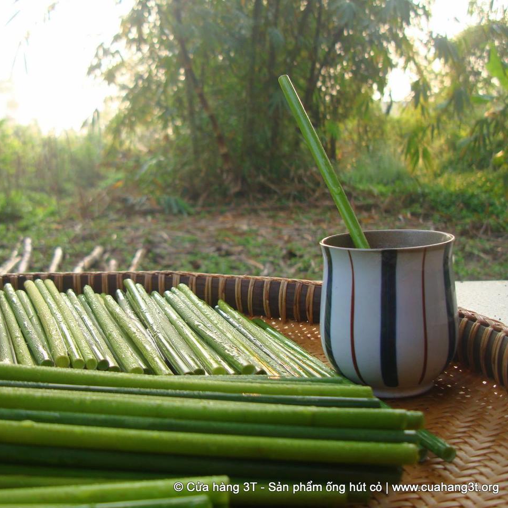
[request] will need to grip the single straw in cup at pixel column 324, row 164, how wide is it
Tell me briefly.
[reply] 0.7 cm wide.
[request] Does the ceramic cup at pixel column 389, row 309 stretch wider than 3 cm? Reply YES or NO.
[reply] YES
